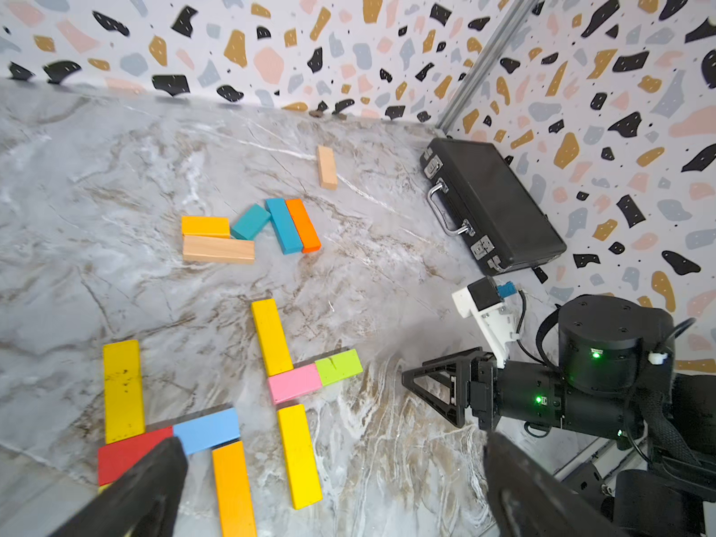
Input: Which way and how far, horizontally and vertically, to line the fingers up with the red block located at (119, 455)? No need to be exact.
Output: Left: 0.19 metres, then down: 0.17 metres
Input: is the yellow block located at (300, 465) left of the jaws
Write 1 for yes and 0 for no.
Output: 1
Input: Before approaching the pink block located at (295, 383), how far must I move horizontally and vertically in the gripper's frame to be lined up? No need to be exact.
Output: Left: 0.04 metres, then down: 0.17 metres
